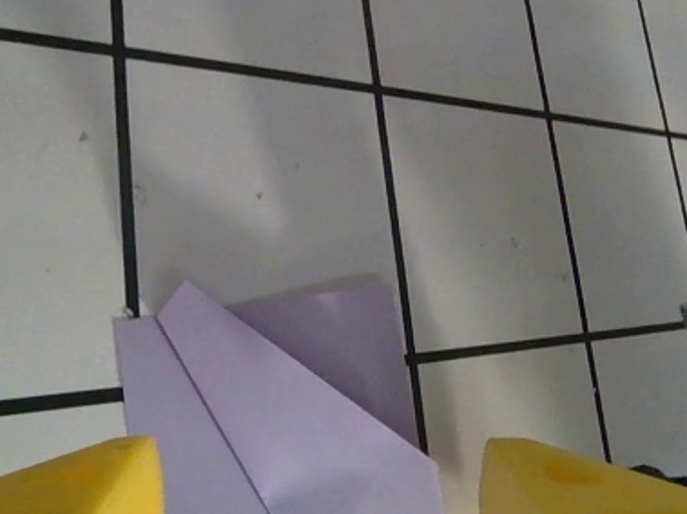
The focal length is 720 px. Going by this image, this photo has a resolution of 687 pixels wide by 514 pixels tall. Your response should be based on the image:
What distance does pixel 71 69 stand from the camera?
0.653 feet

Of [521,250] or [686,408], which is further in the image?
[686,408]

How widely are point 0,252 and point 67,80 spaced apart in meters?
0.053

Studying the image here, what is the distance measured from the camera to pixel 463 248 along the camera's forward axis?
0.917ft

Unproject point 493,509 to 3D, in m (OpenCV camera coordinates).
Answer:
(0.019, 0.032, 0.093)

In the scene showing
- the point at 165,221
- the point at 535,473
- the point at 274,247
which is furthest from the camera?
the point at 274,247

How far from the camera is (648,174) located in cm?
36.8

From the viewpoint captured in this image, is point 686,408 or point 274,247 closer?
point 274,247

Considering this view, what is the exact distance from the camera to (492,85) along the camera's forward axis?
0.308 metres

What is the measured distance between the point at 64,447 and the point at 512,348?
172 mm

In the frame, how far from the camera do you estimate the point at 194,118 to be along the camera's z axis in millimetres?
220

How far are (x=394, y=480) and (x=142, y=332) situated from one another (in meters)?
0.099

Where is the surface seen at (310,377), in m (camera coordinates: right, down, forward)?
(-0.010, 0.038, 0.229)

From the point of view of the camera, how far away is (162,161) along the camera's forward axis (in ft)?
0.692

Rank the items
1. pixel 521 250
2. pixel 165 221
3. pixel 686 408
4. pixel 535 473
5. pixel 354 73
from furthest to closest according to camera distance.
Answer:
1. pixel 686 408
2. pixel 521 250
3. pixel 354 73
4. pixel 165 221
5. pixel 535 473

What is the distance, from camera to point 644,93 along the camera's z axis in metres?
0.381

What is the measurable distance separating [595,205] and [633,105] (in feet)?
0.241

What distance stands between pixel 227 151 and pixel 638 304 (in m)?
0.217

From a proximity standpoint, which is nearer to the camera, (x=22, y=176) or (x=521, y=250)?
(x=22, y=176)

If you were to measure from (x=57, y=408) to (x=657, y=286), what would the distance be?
0.929 ft

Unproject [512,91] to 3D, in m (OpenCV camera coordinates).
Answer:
(0.074, -0.073, 0.315)

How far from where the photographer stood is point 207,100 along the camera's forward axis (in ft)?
0.734

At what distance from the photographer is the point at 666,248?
36.5 cm
